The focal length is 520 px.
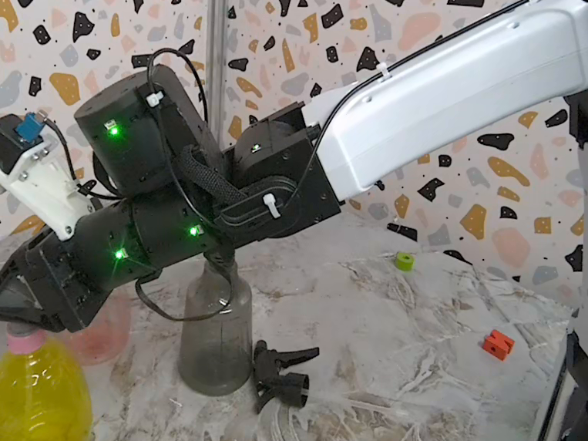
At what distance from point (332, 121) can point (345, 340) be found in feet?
1.270

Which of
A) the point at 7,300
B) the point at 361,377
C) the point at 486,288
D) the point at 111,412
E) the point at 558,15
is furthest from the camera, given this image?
the point at 486,288

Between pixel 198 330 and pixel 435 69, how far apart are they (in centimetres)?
34.3

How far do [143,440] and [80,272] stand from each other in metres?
0.218

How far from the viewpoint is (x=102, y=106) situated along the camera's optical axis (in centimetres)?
29.9

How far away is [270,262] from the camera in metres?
0.767

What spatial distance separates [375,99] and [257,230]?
110 millimetres

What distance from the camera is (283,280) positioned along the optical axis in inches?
29.05

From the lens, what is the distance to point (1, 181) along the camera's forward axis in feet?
1.125

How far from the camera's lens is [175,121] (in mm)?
314

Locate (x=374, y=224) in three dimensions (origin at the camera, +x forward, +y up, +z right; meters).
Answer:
(0.887, -0.006, 0.130)

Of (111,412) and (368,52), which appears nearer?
(111,412)

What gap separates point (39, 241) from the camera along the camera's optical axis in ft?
1.185

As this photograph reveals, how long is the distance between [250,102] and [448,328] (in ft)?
2.028

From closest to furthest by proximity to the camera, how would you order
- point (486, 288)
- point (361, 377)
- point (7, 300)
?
point (7, 300), point (361, 377), point (486, 288)

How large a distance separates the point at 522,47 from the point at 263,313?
1.478 feet

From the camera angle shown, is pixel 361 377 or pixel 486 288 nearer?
pixel 361 377

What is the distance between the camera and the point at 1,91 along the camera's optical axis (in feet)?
2.245

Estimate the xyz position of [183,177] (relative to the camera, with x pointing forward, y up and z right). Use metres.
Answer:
(0.333, 0.026, -0.074)

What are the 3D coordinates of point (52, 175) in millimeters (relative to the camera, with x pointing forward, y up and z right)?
(363, 31, -178)

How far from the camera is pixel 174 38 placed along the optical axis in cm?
95.7

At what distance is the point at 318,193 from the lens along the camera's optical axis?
339 mm

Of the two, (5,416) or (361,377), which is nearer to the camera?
(5,416)
